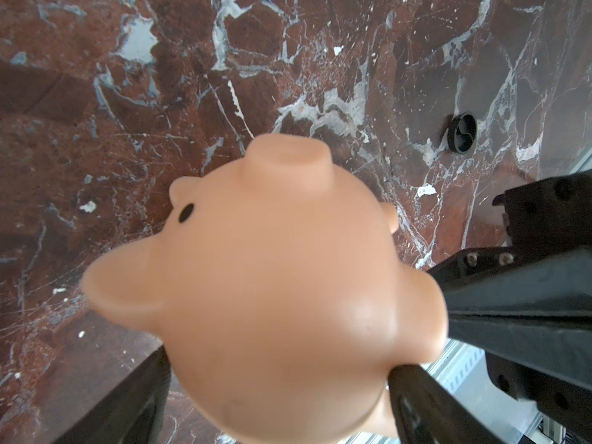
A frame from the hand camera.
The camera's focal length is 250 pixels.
Measured from the camera, the point at (x=288, y=320) is 2.6 in away.
The range from the camera to the point at (x=530, y=417) is 22.7 in.
Of the point at (x=489, y=185) and the point at (x=324, y=386), the camera is farther from the point at (x=489, y=185).
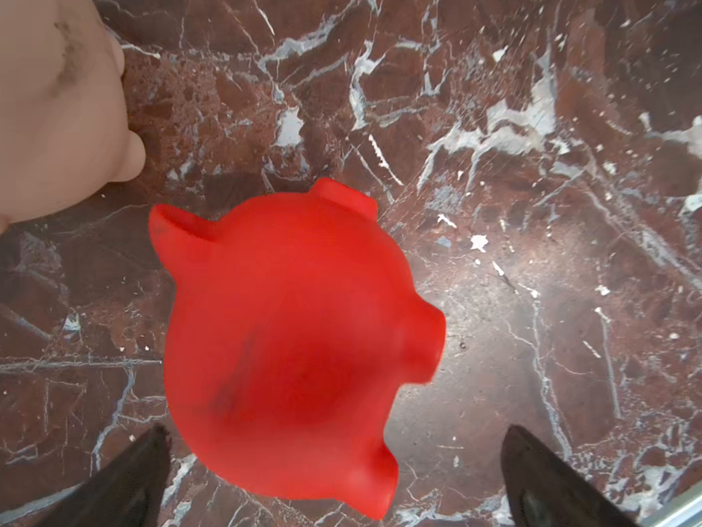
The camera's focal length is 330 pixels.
Measured from the camera, the point at (x=370, y=82) is 7.2 in away.
The range from the camera to the point at (x=367, y=328) is 4.2 in.
Of the point at (x=546, y=203) and the point at (x=363, y=290), the camera is farther from the point at (x=546, y=203).
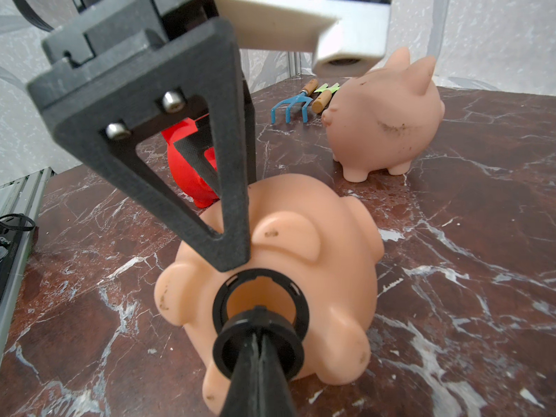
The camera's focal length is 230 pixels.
Measured from the camera, the point at (x=81, y=387) is 6.2 in away.
The range from the camera to the point at (x=142, y=195) is 3.3 in.
Of the point at (x=399, y=143) and the point at (x=228, y=23), the camera is farther from the point at (x=399, y=143).
